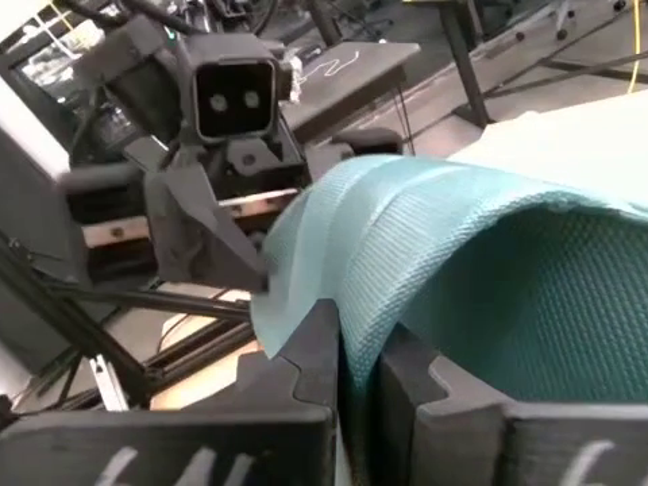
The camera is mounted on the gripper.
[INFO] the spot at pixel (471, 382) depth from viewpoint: 7 centimetres.
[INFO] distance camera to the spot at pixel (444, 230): 8 centimetres.
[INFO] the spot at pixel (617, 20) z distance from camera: 304 centimetres.
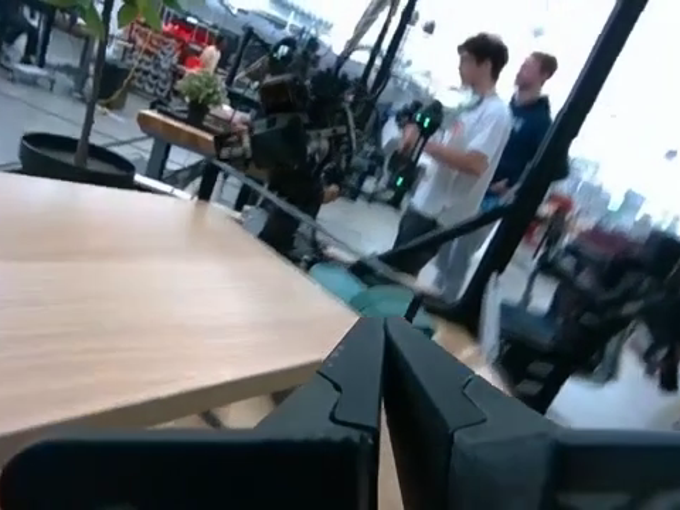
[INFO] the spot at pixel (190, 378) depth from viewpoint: 16 centimetres.
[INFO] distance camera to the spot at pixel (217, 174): 38 centimetres.
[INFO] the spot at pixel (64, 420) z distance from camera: 13 centimetres.
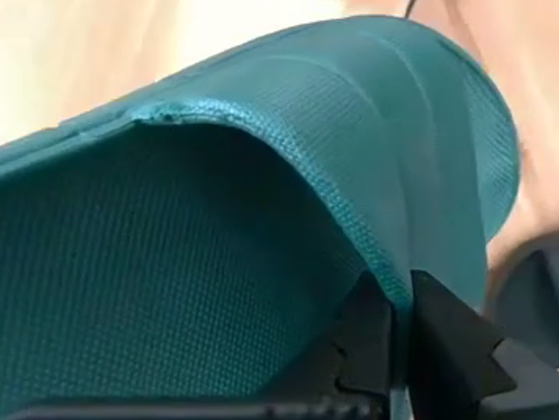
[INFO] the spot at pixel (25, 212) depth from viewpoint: 11 centimetres.
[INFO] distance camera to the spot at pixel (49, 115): 26 centimetres.
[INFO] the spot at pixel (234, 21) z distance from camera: 25 centimetres.
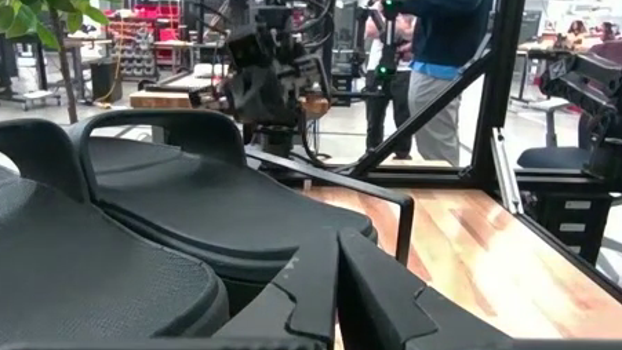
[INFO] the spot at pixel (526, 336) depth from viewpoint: 41 centimetres.
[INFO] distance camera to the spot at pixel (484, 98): 75 centimetres.
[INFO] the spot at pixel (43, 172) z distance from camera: 22 centimetres.
